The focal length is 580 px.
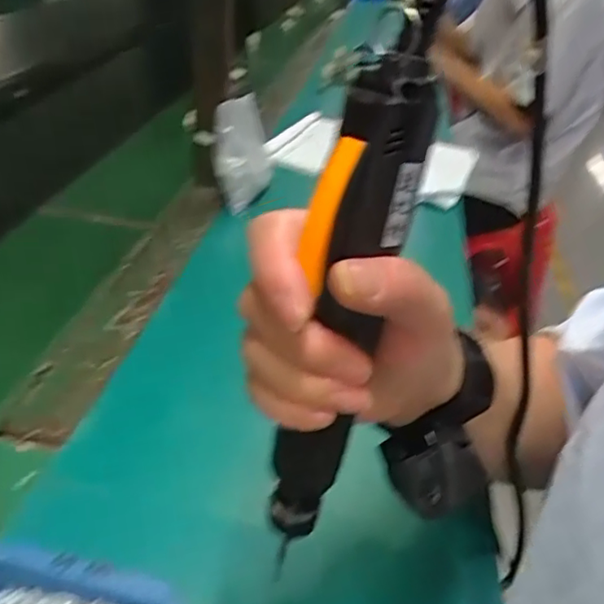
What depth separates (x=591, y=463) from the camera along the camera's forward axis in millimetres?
262

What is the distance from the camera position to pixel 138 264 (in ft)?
1.970

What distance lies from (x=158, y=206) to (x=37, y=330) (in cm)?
55.7

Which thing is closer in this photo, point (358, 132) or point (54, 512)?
point (358, 132)

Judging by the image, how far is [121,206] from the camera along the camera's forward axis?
1020 mm

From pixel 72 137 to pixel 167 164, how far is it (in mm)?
343

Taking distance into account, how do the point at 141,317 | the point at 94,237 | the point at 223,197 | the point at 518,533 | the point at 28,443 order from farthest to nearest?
the point at 223,197
the point at 94,237
the point at 141,317
the point at 28,443
the point at 518,533

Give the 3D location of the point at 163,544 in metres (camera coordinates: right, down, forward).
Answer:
(-0.092, 0.161, 0.387)

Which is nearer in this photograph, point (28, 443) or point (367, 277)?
point (367, 277)

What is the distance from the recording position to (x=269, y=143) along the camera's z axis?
859 millimetres

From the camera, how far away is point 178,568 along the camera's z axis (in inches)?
14.88

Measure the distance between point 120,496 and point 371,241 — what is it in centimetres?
29.2

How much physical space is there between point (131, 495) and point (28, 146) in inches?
36.76

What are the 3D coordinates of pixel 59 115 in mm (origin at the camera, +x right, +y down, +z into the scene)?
(-462, -355, 1115)

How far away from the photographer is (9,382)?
1.572ft

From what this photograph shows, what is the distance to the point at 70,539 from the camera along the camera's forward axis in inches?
14.81

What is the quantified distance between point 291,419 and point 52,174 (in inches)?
47.38

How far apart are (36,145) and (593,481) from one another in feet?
3.773

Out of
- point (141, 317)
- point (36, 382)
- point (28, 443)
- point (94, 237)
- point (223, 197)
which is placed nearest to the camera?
point (28, 443)

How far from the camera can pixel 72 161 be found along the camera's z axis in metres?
1.263

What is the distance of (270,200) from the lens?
77.6 centimetres

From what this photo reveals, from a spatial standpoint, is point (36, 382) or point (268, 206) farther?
point (268, 206)

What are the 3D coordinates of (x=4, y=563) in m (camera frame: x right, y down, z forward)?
(-0.163, 0.143, 0.319)
